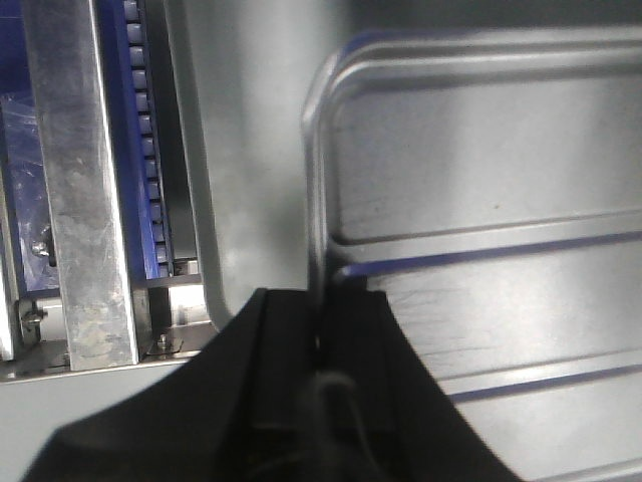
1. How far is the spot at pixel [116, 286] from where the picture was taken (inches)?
around 9.7in
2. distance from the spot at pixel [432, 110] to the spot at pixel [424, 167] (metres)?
around 0.014m
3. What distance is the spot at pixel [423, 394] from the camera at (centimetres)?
around 7.8cm
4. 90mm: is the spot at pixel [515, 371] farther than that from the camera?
yes
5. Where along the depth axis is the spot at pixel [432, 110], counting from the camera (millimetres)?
around 126mm
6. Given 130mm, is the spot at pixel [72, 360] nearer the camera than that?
no
